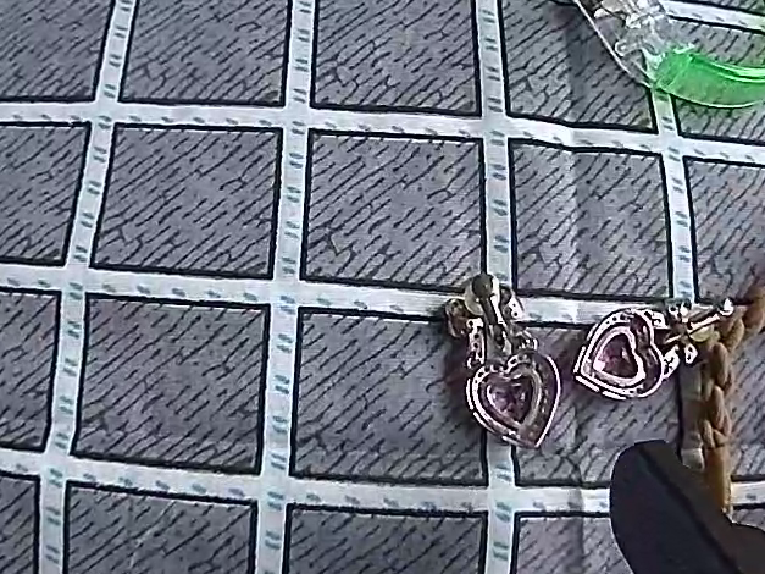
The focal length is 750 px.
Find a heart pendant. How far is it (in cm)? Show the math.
Position in the image: (510, 396)
Endpoints: (493, 434), (534, 352)
Span in the image = √((534 - 493)² + (434 - 352)²) = 92 px
Real span ≈ 1.8 cm
Depth = focal length × real span / span in the image = 750 × 1.8 / 92 = 14.7 cm
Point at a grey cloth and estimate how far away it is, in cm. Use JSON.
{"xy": [177, 54], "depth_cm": 16.7}
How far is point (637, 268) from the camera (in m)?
0.146
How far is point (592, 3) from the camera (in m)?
0.163
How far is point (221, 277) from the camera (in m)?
0.149
